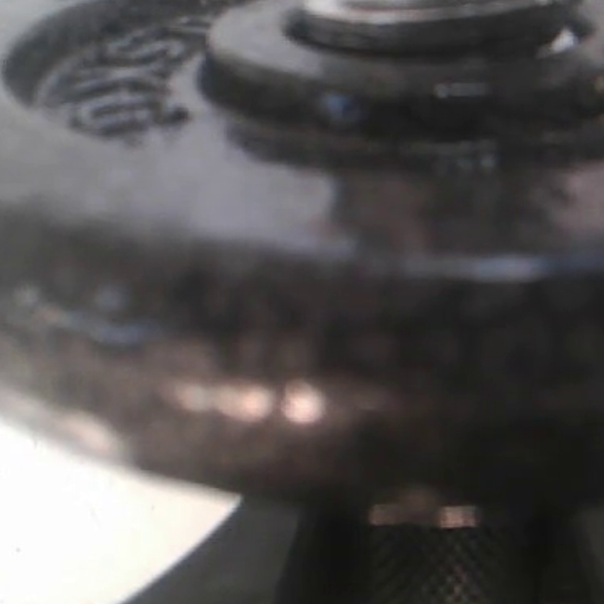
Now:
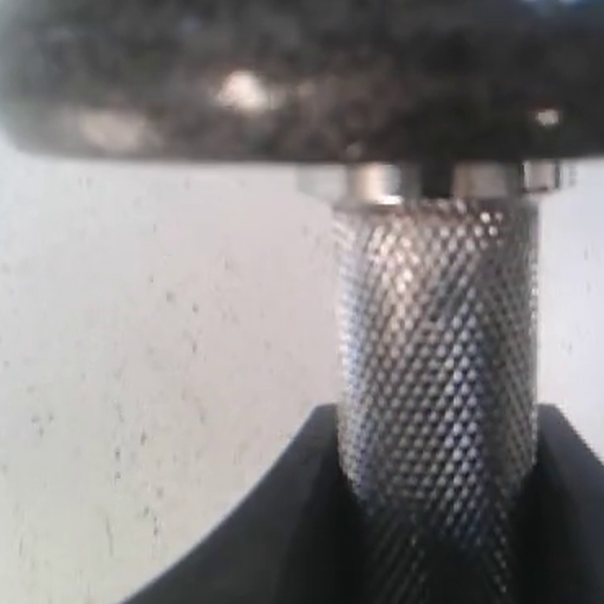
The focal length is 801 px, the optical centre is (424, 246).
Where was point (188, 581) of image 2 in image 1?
on the gripper
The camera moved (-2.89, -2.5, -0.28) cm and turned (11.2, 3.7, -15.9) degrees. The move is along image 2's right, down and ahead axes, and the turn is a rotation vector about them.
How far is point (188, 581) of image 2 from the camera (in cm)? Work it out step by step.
Same point in image 1: it moves with the camera, so can't triangulate
Depth ≈ 6.7 cm
